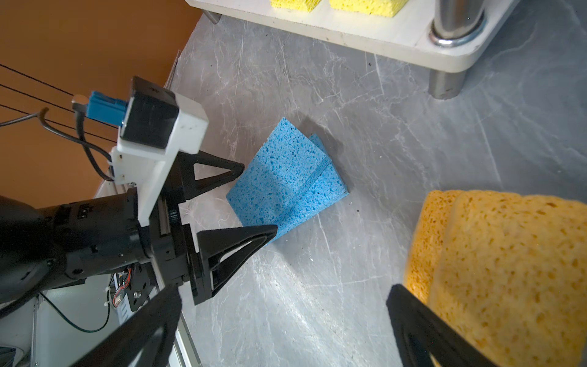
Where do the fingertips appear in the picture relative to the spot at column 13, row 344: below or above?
above
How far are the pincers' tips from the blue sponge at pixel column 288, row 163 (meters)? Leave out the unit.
0.147
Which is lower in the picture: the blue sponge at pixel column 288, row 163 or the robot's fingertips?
the robot's fingertips
